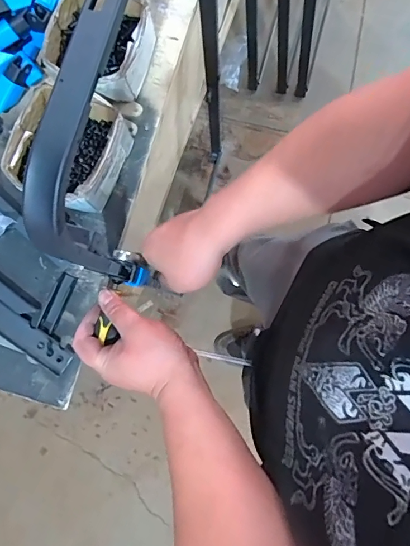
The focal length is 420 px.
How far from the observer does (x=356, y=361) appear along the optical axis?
30.3cm

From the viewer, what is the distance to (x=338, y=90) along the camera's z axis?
1375mm

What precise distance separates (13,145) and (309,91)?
1144 mm

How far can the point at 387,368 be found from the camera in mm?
281

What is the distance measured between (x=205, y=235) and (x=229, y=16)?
1.42 meters

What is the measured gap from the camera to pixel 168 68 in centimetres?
62.7

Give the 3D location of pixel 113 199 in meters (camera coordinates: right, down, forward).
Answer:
(-0.138, -0.114, 0.607)

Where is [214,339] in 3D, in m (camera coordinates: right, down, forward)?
(0.023, 0.196, 1.381)

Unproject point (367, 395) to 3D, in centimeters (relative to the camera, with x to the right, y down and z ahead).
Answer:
(10.2, 7.4, 28.9)

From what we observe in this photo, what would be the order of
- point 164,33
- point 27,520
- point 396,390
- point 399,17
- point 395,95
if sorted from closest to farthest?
1. point 396,390
2. point 395,95
3. point 164,33
4. point 27,520
5. point 399,17

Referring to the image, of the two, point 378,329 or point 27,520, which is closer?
point 378,329

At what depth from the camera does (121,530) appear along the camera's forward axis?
1272mm

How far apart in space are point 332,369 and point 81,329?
0.26 metres

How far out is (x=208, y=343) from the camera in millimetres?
1376

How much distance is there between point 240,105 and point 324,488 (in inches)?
52.22

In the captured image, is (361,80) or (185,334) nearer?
(185,334)

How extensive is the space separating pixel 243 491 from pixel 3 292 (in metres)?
0.40

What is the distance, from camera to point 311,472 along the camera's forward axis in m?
0.32

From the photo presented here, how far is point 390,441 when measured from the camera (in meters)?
0.27

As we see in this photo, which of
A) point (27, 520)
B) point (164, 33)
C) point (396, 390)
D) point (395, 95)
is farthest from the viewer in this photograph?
point (27, 520)

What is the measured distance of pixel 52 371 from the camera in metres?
0.58

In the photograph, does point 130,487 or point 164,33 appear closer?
point 164,33

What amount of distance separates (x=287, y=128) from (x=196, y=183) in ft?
1.20
